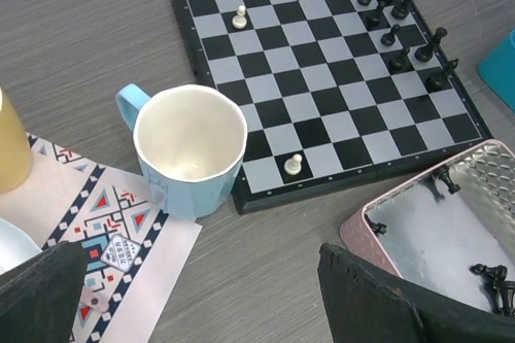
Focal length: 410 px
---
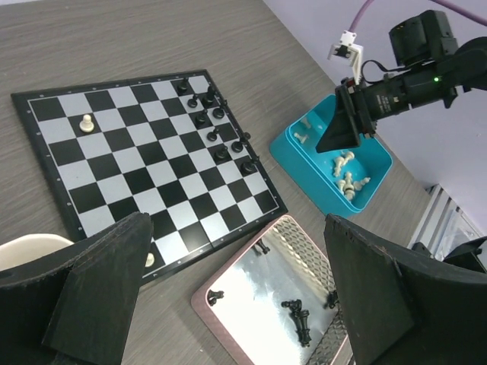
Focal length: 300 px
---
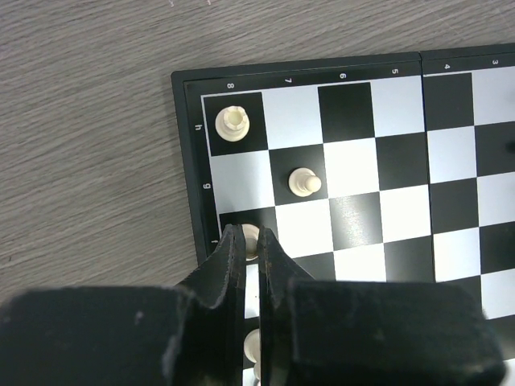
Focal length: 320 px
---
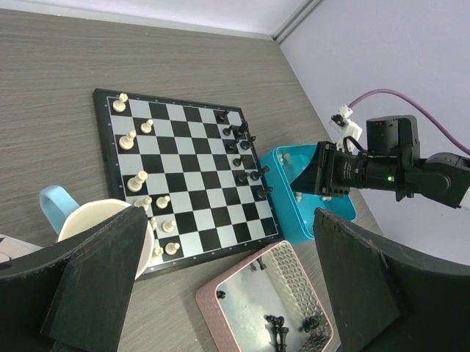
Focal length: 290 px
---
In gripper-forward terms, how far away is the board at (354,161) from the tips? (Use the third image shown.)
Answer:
The board at (354,161): 0.049 metres.
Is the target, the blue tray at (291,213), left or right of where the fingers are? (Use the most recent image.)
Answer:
Going by the photo, right.
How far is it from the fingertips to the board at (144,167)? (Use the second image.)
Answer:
roughly 0.276 metres
